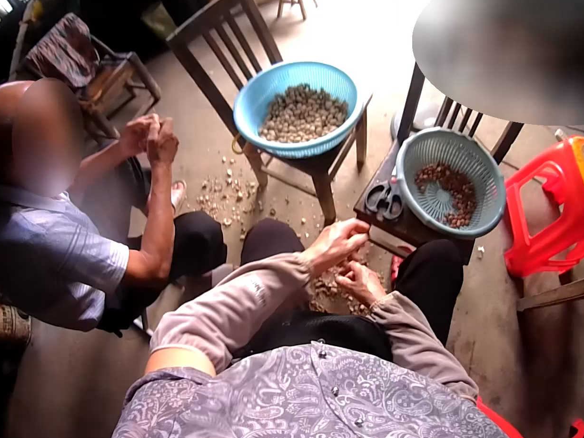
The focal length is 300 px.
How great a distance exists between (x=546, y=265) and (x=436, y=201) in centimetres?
59.5

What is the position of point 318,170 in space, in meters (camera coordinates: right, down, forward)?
(0.073, -0.134, 0.801)

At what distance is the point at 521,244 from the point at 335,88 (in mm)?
820

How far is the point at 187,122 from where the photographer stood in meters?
1.312

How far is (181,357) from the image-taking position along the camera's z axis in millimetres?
302

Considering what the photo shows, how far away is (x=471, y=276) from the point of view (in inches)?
35.66

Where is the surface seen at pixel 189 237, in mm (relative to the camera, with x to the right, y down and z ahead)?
(-230, 39, 633)

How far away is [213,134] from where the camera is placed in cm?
129.1

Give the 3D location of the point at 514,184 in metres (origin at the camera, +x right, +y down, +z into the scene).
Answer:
(0.818, -0.140, 0.845)

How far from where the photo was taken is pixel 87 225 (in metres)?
0.582

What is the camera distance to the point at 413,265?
0.534 meters

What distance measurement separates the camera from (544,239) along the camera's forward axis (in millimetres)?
724

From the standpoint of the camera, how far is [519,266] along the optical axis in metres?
0.840

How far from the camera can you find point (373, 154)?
1122 mm

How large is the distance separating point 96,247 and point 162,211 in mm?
183

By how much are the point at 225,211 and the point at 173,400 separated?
37.71 inches

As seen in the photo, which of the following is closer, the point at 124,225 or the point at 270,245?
the point at 270,245

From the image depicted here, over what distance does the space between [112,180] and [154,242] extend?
1.283ft

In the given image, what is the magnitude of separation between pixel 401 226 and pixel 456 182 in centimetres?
19.9

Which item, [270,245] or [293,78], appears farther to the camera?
[293,78]
